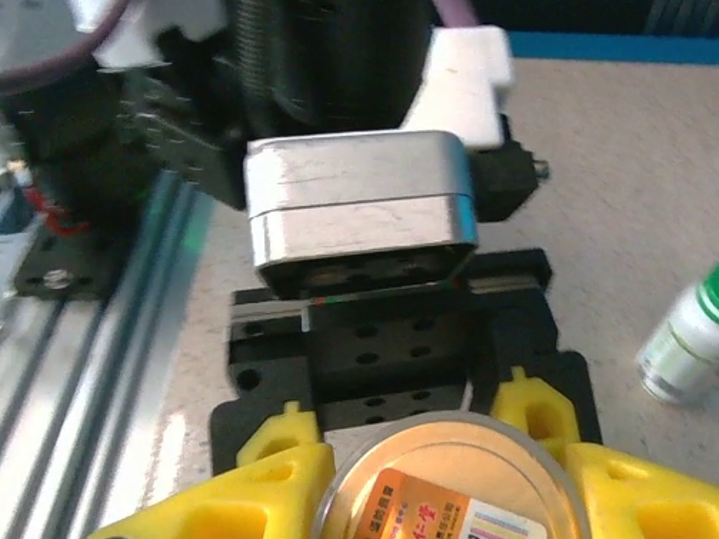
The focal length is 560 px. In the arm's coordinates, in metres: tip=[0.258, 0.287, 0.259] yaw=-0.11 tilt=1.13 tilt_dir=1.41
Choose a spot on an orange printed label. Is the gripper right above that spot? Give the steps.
Orange printed label: pixel (443, 528)
Spot straight below the gripper: (452, 476)
Error right in the image ≈ -0.003 m
Error up in the image ≈ -0.012 m
Image right, in the arm's axes = (cos(yaw), sin(yaw)) = (cos(-0.11), sin(-0.11)) = (0.994, -0.110)
Image up, in the arm's axes = (-sin(yaw), cos(yaw)) = (0.110, 0.994)
Move = error right · image right + error up · image up = -0.003 · (0.994, -0.110) + (-0.012) · (0.110, 0.994) = (-0.004, -0.012) m
New position = tip + move = (0.258, 0.287) + (-0.004, -0.012) = (0.254, 0.275) m
Distance to move = √((-0.004)² + (-0.012)²) = 0.013 m
Lined up (within 0.02 m)? 0.013 < 0.02, so yes
